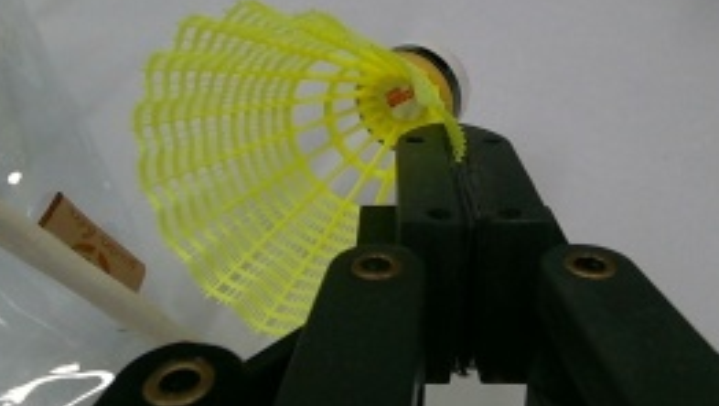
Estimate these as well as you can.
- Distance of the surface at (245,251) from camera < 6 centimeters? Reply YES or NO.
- NO
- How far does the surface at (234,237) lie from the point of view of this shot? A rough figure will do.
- It's about 14 centimeters away.
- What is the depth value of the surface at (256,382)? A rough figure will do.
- 7 centimeters.
